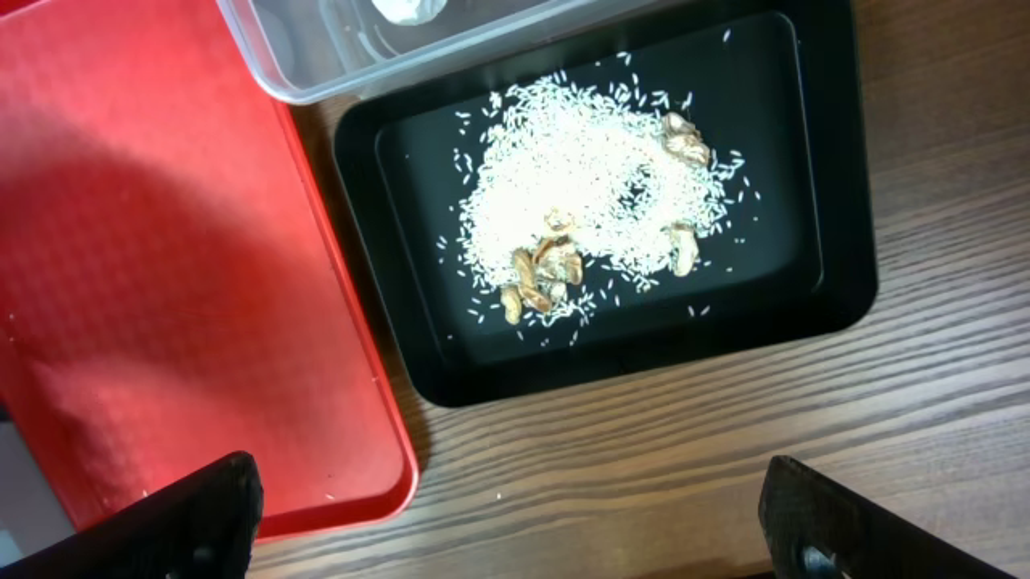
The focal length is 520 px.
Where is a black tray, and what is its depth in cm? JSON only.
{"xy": [770, 79], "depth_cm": 28.8}
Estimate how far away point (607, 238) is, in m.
0.320
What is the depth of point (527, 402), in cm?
35.9
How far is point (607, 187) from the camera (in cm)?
31.1
